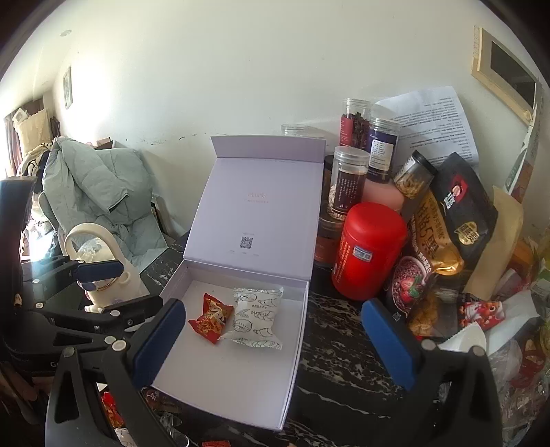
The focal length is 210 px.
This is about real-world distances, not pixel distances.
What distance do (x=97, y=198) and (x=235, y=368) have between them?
2.467ft

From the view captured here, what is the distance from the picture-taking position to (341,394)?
0.225 meters

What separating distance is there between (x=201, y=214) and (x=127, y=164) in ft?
2.124

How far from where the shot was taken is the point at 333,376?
249 mm

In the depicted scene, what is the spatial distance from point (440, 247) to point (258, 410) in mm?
324

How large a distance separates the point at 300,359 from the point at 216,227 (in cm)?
26.0

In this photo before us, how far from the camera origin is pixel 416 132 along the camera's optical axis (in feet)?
0.998

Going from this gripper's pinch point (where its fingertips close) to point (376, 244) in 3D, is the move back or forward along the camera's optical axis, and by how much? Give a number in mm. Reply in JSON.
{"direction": "forward", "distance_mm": 141}

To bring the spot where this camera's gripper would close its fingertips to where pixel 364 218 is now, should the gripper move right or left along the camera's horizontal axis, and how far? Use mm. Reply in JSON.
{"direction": "right", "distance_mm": 132}

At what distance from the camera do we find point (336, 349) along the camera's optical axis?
284mm

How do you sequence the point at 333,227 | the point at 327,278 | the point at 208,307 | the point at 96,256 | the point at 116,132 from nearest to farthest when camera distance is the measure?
the point at 96,256, the point at 208,307, the point at 333,227, the point at 327,278, the point at 116,132

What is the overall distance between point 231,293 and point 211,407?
20.5 centimetres

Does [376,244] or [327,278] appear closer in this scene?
[376,244]

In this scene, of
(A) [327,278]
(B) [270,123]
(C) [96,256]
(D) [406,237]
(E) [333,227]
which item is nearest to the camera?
(C) [96,256]

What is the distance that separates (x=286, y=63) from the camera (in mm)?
360

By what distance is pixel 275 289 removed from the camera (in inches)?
13.63

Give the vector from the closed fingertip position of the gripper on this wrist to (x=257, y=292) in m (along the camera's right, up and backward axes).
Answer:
(-0.025, -0.048, -0.190)

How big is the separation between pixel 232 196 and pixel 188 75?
46.5 centimetres

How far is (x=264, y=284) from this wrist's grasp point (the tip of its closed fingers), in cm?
22.1

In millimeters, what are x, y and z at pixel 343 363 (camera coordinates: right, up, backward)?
(105, -188, -264)

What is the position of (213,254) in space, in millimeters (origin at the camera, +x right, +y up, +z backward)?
(-102, -28, -350)

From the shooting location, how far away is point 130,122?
0.683 metres

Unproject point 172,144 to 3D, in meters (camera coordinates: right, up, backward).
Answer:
(-0.368, 0.342, -0.652)

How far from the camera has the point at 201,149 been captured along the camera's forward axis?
61.3 centimetres

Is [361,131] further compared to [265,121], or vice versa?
[265,121]

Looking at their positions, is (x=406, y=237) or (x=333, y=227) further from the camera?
(x=333, y=227)

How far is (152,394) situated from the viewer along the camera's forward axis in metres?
0.181
